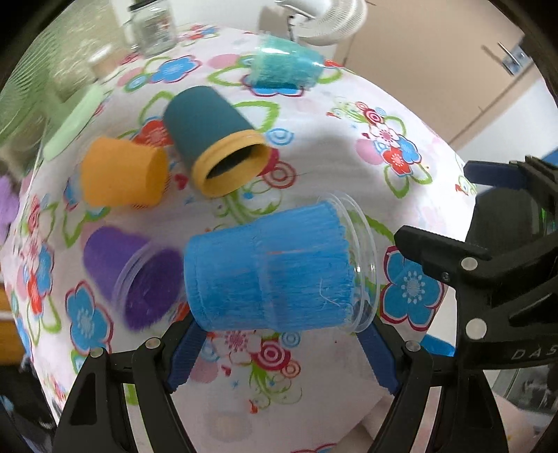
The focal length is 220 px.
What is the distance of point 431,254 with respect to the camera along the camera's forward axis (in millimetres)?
78

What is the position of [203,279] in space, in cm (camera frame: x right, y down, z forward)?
(-3.3, 1.5, 8.6)

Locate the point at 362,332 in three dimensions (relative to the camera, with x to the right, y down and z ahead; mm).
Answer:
(41, 45, 96)

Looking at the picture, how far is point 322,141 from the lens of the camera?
206mm

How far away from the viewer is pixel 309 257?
0.272 feet

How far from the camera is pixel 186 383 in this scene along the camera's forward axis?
0.150 meters

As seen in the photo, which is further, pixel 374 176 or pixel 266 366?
pixel 374 176

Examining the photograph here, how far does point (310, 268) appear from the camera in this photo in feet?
0.270

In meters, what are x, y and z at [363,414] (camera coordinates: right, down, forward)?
(0.084, 0.175, 0.153)

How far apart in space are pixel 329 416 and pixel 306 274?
173 millimetres

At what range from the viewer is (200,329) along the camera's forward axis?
0.092 metres

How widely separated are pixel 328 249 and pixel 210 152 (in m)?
0.107

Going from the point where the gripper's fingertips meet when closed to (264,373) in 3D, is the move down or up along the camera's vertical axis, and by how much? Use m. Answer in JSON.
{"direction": "down", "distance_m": 0.076}

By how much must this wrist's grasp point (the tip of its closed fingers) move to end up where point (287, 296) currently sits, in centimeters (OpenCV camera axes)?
(0.3, -1.4, -4.7)

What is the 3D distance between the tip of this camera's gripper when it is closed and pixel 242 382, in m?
0.096

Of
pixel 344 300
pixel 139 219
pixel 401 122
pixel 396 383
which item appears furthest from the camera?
pixel 401 122

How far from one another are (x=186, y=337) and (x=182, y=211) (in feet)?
0.436

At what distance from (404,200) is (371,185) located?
0.042 m

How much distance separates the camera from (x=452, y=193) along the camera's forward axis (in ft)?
0.691

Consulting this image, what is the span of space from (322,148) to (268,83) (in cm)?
11.2

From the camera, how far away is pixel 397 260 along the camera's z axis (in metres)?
0.186

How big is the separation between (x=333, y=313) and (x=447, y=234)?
21.2cm

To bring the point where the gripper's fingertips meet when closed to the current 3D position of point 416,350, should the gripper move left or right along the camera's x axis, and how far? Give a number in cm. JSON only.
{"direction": "right", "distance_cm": 5.4}

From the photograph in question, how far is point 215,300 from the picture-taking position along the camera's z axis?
8.6cm

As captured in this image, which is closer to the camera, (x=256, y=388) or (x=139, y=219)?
(x=256, y=388)

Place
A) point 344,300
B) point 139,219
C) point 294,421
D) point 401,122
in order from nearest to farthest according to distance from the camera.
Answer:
point 344,300
point 294,421
point 139,219
point 401,122

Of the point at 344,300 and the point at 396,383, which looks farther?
the point at 344,300
